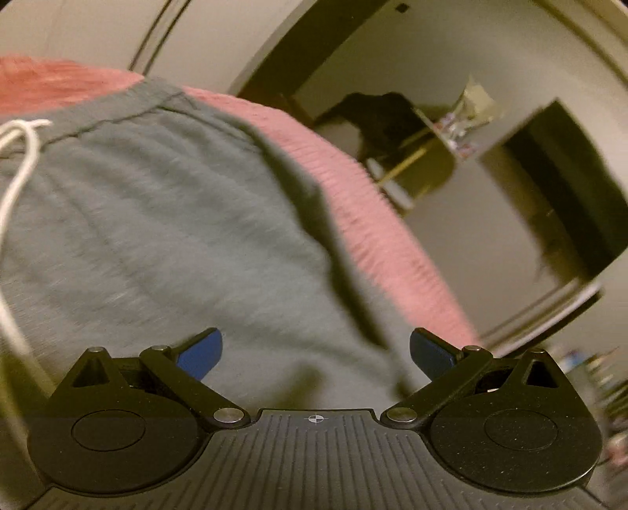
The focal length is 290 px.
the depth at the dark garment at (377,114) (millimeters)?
1530 mm
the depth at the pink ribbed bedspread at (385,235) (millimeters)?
482 mm
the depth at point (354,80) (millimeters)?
1866 mm
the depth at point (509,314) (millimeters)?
1550 mm
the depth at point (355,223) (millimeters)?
430 mm
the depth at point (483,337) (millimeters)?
1648 mm
